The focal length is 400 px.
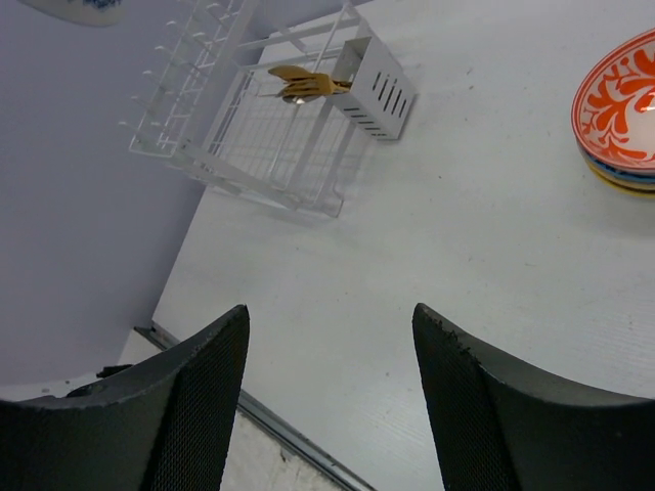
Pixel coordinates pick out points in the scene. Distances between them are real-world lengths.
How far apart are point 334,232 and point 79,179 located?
51.6 cm

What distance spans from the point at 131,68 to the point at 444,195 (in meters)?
0.670

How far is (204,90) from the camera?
434 mm

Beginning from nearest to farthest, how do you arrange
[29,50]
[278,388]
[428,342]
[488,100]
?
1. [428,342]
2. [488,100]
3. [278,388]
4. [29,50]

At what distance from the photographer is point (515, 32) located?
0.496 m

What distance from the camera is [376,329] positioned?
48.7 cm

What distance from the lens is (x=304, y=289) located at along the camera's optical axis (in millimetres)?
588

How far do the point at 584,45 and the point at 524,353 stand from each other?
338mm

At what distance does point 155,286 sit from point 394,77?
669 mm

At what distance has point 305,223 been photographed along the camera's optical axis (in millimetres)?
634

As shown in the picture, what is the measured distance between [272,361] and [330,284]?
0.142m

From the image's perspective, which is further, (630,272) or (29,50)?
(29,50)

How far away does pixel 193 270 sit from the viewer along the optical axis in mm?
809

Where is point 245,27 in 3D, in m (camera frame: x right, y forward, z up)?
(-0.101, 0.446, 0.252)

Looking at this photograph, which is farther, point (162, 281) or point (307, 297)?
point (162, 281)

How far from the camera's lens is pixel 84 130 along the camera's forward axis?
0.739 metres

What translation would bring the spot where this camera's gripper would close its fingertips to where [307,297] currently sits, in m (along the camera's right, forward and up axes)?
(-0.039, 0.430, -0.047)

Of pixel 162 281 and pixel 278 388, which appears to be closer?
pixel 278 388

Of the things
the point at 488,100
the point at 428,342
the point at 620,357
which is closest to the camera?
the point at 428,342

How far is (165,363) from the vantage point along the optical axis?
9.1 centimetres

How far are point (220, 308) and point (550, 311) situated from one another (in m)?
0.527

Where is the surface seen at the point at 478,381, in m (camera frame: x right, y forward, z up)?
(0.029, 0.082, -0.026)

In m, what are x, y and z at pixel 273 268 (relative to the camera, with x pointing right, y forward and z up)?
(-0.099, 0.648, -0.027)

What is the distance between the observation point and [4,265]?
0.690 metres

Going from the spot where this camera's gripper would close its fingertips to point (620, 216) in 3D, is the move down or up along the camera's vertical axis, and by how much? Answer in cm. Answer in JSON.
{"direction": "up", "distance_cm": 5.0}

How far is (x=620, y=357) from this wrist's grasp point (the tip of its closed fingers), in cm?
30.3

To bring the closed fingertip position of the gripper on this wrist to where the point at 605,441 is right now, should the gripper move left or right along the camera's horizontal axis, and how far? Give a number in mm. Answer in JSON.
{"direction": "right", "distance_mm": 34}
